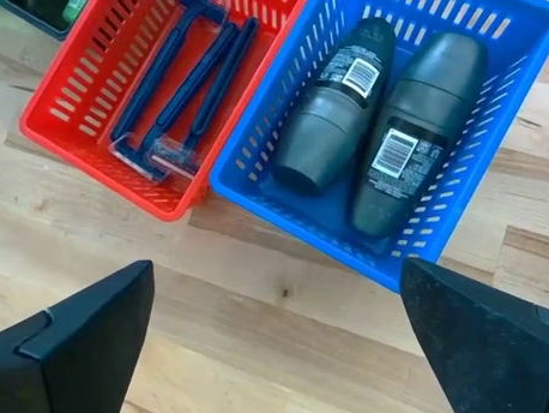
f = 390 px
does the gripper need to shift right to line up with the blue bin located at x=493, y=133
A: No B: Yes
=> B: Yes
Which direction, left or right, aligns the end effector with the red bin located at x=95, y=133?
A: right B: left
=> B: left
How far is the red bin located at x=95, y=133 beyond where the jaws currently end, along the gripper axis?
A: 36.9cm B: 16.9cm
=> B: 16.9cm
Quick check: fingertips to the blue bin located at x=493, y=133, along the approach axis, how far?
A: 4.7cm B: 2.7cm C: 1.6cm D: 8.2cm
=> D: 8.2cm
How far vertically does the red bin located at x=95, y=133 sit from the gripper's forward line, in the gripper's own frame?
=> Up: 1.6cm.
